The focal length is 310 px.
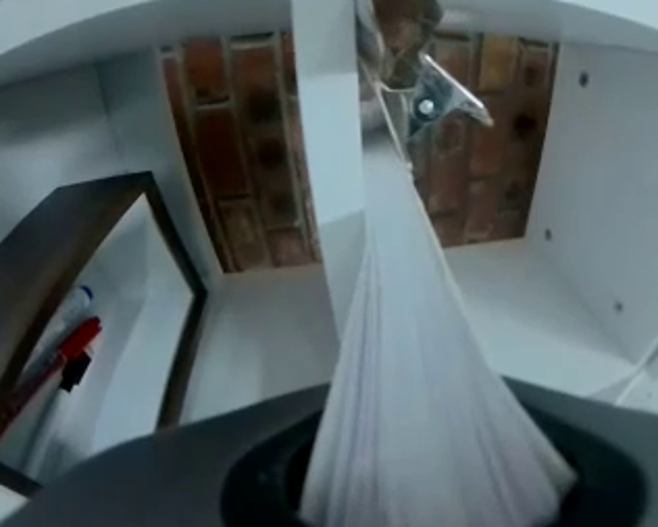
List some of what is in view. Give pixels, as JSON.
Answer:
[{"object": "white page block", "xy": [413, 375]}]

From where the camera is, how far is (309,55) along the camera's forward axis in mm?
73

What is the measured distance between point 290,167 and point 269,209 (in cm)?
6.9

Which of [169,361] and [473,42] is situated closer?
[169,361]

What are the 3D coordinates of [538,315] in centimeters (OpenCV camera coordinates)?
(20.8, 6.0, 27.2)

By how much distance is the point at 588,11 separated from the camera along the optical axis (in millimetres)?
58

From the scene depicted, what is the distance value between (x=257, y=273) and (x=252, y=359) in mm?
126

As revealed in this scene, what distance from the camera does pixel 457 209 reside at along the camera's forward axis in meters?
0.43

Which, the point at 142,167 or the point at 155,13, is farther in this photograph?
the point at 142,167

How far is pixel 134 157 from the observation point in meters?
0.30

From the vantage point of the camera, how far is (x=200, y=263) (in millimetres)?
391

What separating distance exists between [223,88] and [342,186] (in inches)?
12.68

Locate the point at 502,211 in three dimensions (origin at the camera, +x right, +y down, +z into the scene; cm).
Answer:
(27.0, -7.9, 43.4)

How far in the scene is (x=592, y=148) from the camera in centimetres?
21.3

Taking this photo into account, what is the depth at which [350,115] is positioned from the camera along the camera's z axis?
0.275 ft

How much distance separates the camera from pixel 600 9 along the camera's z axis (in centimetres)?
5.2

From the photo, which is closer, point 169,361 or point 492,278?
point 169,361

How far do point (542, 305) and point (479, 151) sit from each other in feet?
0.75
